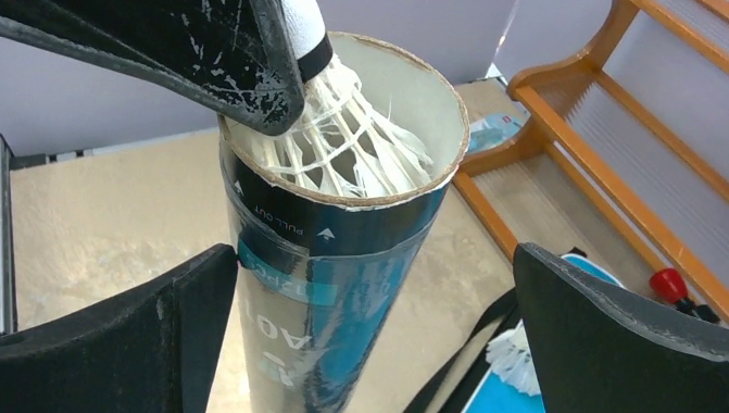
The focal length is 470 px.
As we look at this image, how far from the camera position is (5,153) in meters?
0.58

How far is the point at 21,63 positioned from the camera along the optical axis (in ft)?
1.70

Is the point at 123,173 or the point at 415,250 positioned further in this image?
the point at 123,173

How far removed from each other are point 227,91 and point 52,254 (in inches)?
20.01

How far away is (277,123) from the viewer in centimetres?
10.4

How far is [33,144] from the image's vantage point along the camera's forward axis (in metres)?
0.60

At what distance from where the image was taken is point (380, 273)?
13.2 cm

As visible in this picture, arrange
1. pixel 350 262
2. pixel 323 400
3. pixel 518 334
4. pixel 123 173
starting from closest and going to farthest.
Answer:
pixel 350 262 → pixel 323 400 → pixel 518 334 → pixel 123 173

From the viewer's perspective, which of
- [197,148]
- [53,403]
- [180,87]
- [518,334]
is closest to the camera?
[53,403]

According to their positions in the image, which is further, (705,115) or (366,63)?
(705,115)

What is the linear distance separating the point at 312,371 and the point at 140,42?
13.1 cm

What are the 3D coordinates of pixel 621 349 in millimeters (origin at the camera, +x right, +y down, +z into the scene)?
(46, 26, 82)

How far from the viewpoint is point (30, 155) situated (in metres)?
0.60

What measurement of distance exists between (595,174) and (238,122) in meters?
0.45

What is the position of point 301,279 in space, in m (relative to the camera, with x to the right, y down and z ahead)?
(-0.017, 0.020, 0.130)

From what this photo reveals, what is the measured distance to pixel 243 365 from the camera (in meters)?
0.46

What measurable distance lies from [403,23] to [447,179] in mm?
627

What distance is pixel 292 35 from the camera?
0.10 meters

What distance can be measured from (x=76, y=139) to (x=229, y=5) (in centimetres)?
64.2

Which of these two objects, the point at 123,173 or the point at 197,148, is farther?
the point at 197,148

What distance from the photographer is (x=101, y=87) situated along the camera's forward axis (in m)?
0.57

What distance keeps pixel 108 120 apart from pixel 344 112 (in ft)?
1.97

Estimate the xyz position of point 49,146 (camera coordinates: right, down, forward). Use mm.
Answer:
(-402, -77, 609)
